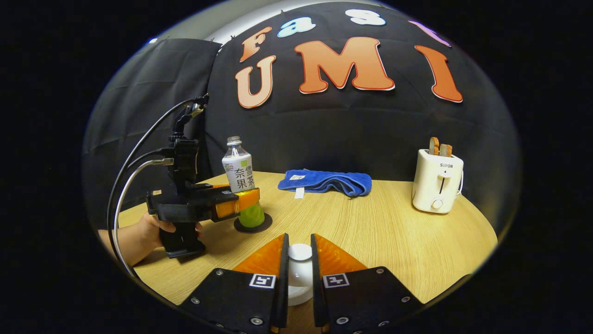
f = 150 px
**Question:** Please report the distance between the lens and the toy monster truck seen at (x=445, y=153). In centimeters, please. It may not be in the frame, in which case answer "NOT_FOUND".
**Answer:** NOT_FOUND

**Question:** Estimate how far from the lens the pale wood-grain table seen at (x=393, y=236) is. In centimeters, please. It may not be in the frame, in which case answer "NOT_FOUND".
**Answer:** about 20.6 cm

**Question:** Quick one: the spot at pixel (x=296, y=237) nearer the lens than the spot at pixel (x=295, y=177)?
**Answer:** yes

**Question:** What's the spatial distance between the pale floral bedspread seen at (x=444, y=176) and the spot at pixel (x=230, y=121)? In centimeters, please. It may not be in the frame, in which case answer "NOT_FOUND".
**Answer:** NOT_FOUND

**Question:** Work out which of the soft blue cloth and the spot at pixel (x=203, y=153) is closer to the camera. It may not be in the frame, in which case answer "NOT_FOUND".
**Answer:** the soft blue cloth

